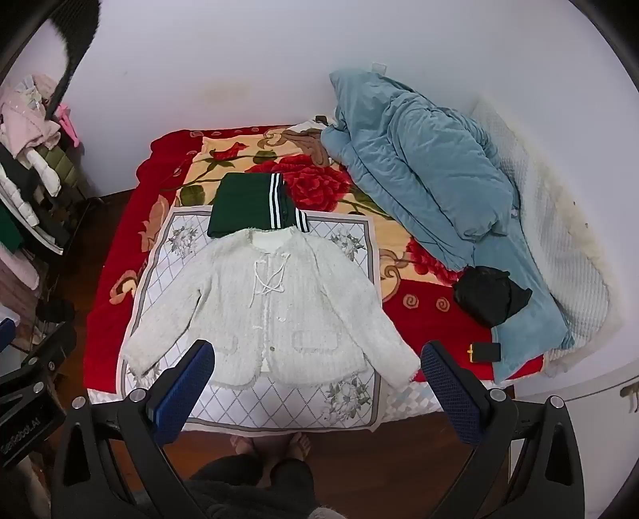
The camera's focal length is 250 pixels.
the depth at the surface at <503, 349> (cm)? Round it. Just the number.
67
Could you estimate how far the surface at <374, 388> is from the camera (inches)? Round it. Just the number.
25
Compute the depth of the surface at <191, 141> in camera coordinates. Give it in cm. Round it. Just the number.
110
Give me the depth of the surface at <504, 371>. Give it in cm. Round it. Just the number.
63
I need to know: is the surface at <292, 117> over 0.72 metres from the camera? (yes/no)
yes
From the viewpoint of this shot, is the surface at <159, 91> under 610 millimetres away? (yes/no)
no
